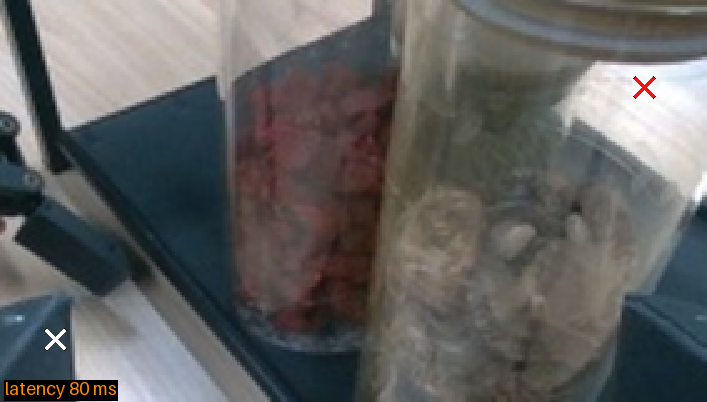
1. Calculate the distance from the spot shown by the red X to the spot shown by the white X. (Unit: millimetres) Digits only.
98
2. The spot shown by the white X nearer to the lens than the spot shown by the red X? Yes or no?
yes
